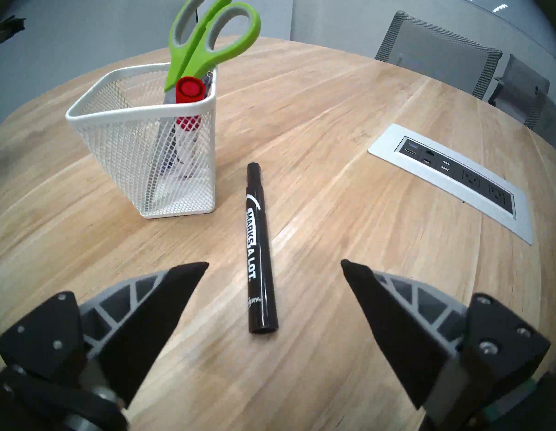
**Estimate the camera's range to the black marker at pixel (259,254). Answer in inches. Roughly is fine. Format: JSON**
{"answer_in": 7}

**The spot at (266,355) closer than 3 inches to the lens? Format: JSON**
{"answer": false}

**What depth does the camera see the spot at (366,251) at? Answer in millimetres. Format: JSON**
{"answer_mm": 196}

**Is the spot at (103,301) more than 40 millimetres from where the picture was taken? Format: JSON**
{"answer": true}

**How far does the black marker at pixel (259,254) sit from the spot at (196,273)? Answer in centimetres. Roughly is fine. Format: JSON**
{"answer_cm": 7}

